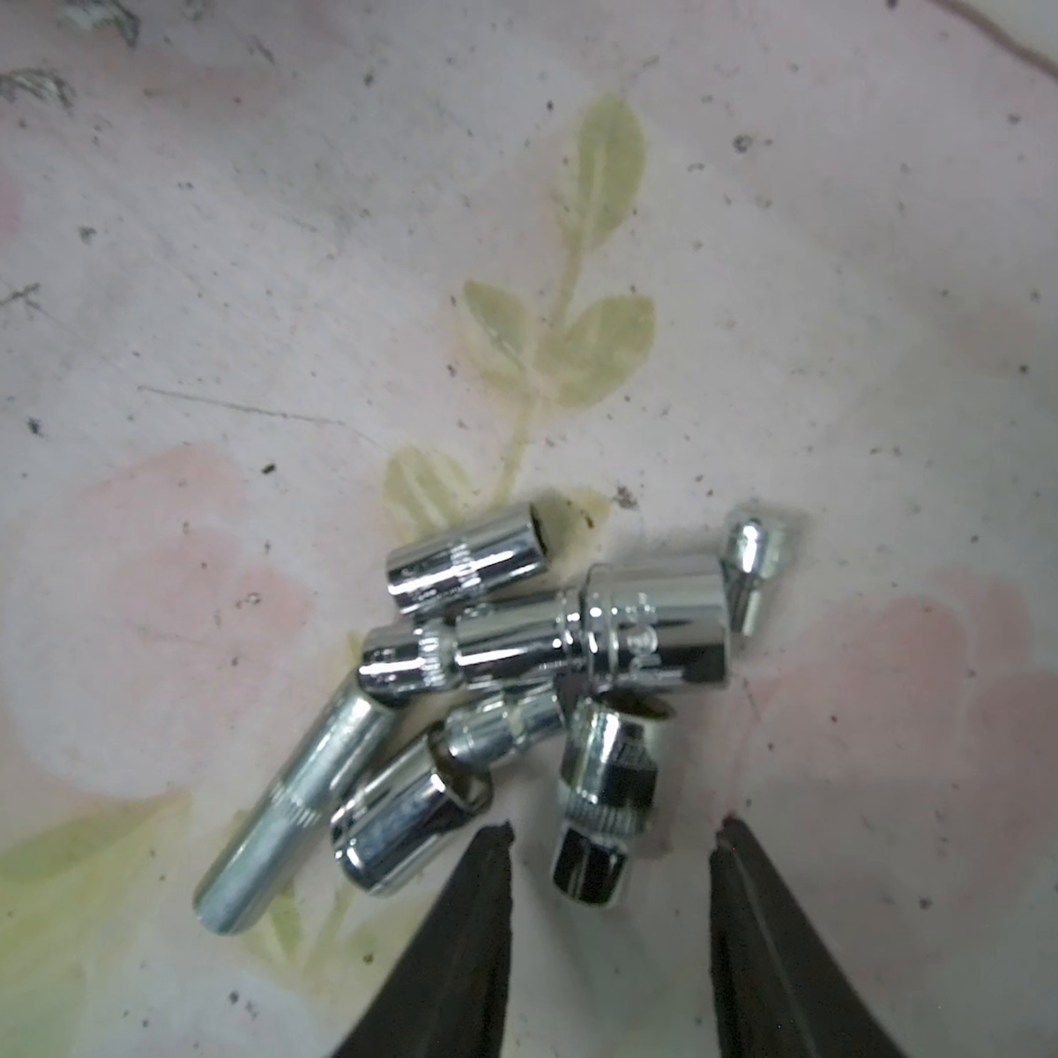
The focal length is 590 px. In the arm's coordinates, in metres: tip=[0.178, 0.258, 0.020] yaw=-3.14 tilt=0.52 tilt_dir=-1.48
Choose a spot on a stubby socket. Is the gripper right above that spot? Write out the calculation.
Stubby socket: at (492, 553)
Where the gripper would land: (607, 859)
Gap right in the image ≈ -0.019 m
Gap up in the image ≈ 0.046 m
Image right, in the arm's axes = (cos(yaw), sin(yaw)) = (cos(-3.14), sin(-3.14)) = (-1.000, -0.002)
Image up, in the arm's axes = (-sin(yaw), cos(yaw)) = (0.002, -1.000)
Move = gap right × image right + gap up × image up = -0.019 × (-1.000, -0.002) + 0.046 × (0.002, -1.000) = (0.019, -0.046) m
New position = tip + move = (0.178, 0.258) + (0.019, -0.046) = (0.197, 0.212) m
Length of the move = √(0.019² + (-0.046)²) = 0.050 m
Lined up (within 0.02 m)? 0.050 ≥ 0.02, so no
